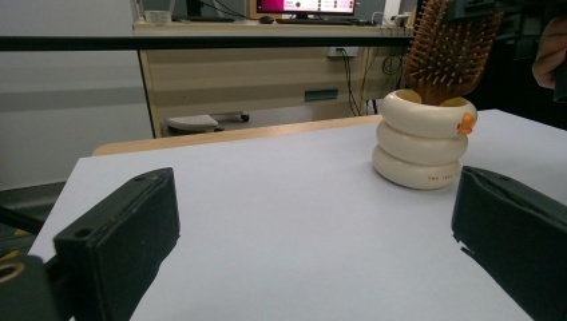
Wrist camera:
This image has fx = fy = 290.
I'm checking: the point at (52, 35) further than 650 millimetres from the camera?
yes
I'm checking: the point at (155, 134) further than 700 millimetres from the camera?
yes
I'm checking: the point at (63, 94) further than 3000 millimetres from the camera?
no
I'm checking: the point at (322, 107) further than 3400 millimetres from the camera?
no
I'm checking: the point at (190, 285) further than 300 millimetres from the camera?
no
